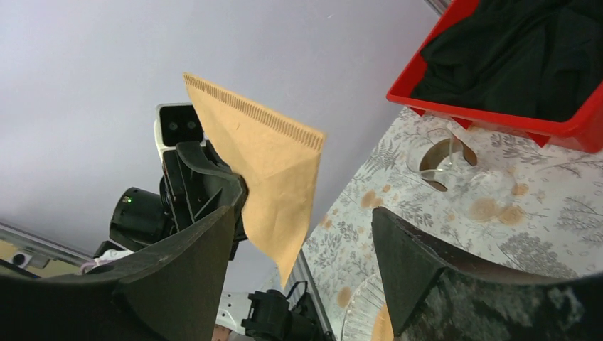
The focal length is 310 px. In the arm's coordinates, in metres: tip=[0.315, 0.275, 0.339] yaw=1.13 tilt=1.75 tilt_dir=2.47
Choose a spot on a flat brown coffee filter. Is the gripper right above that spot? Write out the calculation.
Flat brown coffee filter: pixel (271, 170)
Going straight down, the gripper lands: below the image
Gap right in the image ≈ -0.005 m
Gap up in the image ≈ 0.027 m
Image right, in the arm's axes = (cos(yaw), sin(yaw)) = (cos(1.13), sin(1.13)) = (0.427, 0.904)
Image up, in the arm's axes = (-sin(yaw), cos(yaw)) = (-0.904, 0.427)
Move = gap right * image right + gap up * image up = -0.005 * (0.427, 0.904) + 0.027 * (-0.904, 0.427) = (-0.027, 0.007) m
Goal = tip + move = (0.315, 0.275) + (-0.027, 0.007) = (0.288, 0.282) m
Distance to move = sqrt((-0.027)^2 + 0.007^2) = 0.028 m
Lined up (within 0.02 m)? 0.028 >= 0.02, so no
